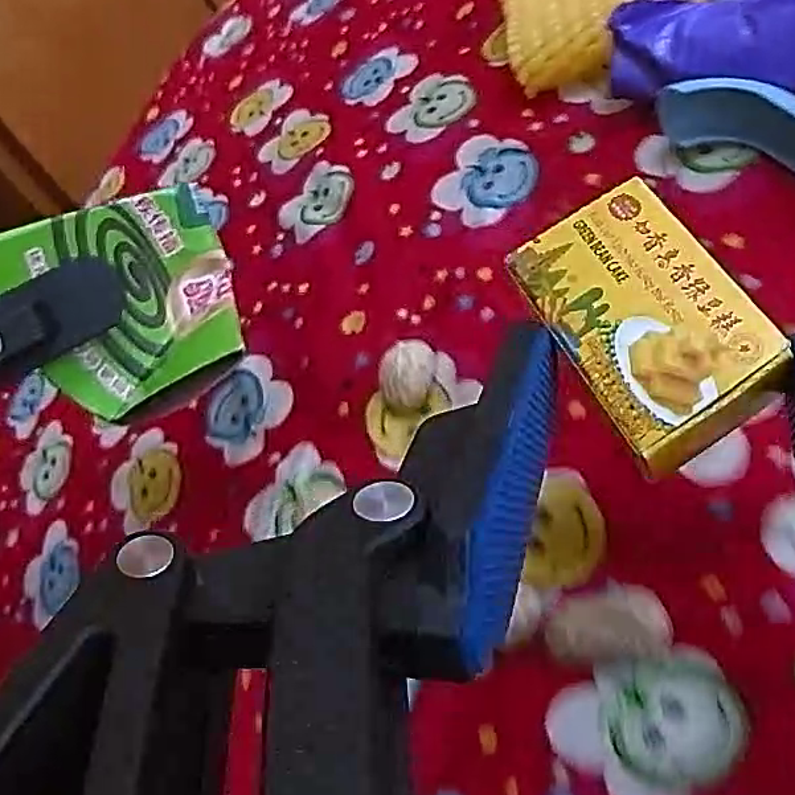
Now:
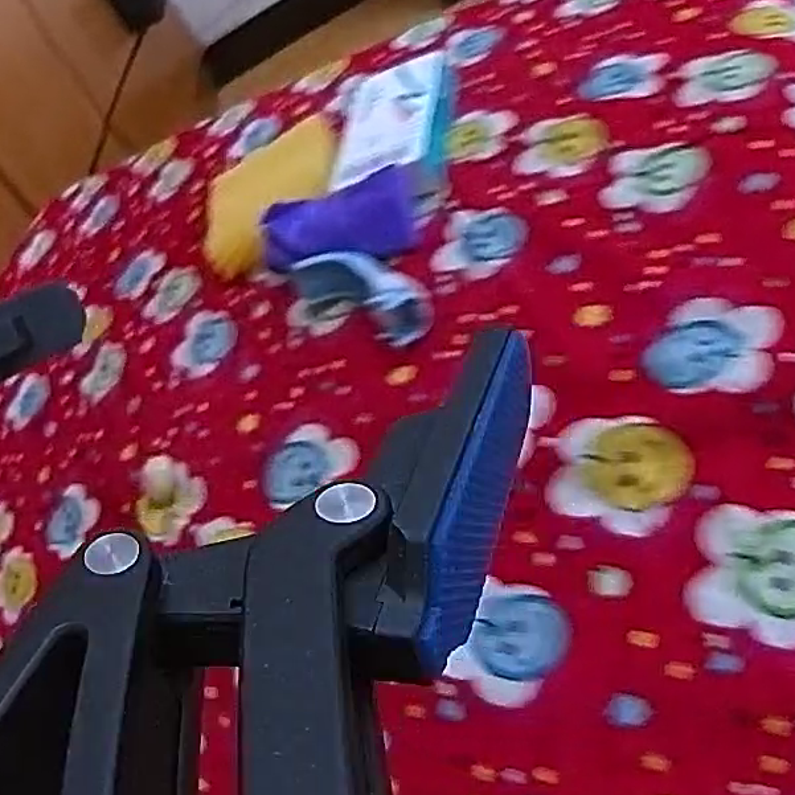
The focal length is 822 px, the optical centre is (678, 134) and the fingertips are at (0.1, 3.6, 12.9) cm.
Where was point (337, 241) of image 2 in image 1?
[737, 63]
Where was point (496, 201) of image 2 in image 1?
out of view
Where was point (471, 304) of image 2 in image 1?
out of view
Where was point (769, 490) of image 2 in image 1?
out of view
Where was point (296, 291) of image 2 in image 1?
[649, 125]
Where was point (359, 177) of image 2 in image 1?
out of view
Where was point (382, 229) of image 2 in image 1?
out of view
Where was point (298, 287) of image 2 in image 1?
[654, 120]
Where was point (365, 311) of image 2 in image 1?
[787, 168]
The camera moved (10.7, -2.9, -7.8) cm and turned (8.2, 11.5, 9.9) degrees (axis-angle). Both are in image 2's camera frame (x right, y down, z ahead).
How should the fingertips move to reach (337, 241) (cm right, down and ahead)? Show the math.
In image 1: (737, 63)
Lens distortion: too large to triangulate
Estimated depth ≈ 31.2 cm
Right of the camera ≈ -13.8 cm
Down from the camera ≈ 4.3 cm
From the fingertips = (right, down, depth) - fingertips = (-13.8, 4.3, 31.2) - (0.1, 3.6, 12.9) = (-13.9, 0.7, 18.3) cm
Between the fingers? no
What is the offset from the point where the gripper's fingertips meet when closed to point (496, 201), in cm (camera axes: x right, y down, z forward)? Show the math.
In image 1: out of view, so can't triangulate
Estimated depth ≈ 32.3 cm
Right of the camera ≈ -7.3 cm
Down from the camera ≈ 2.7 cm
From the fingertips = (right, down, depth) - fingertips = (-7.3, 2.7, 32.3) - (0.1, 3.6, 12.9) = (-7.4, -0.9, 19.4) cm
Between the fingers? no
